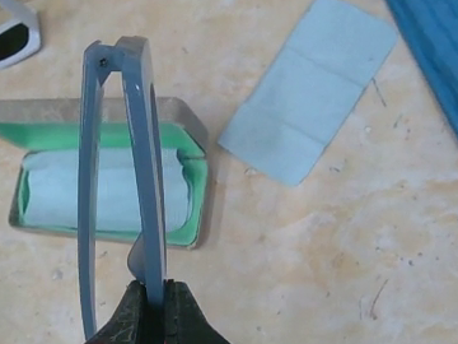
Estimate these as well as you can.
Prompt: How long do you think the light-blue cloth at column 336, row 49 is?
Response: about 0.137 m

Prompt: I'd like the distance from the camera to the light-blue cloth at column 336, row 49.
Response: about 0.356 m

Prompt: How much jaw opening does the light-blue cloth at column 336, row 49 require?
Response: about 0.068 m

